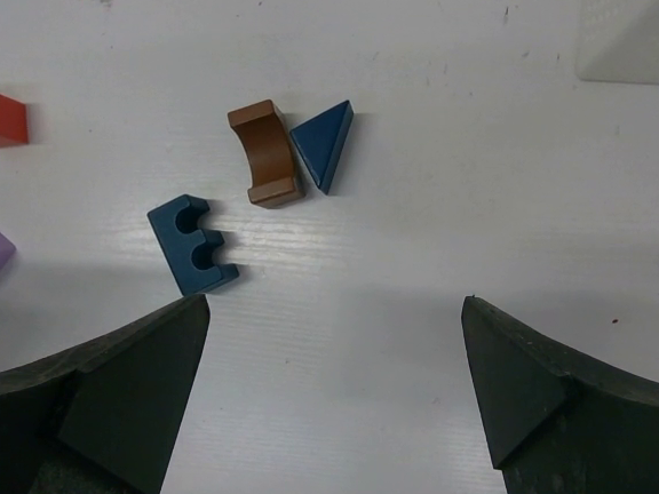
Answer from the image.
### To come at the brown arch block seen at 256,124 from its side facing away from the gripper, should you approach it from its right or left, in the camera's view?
left

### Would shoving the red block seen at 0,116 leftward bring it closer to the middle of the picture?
no

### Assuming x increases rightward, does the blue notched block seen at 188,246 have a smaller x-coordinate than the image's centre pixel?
yes

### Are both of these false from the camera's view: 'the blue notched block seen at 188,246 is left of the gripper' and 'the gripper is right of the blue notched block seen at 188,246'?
no

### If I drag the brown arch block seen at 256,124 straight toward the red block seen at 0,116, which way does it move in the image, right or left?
left

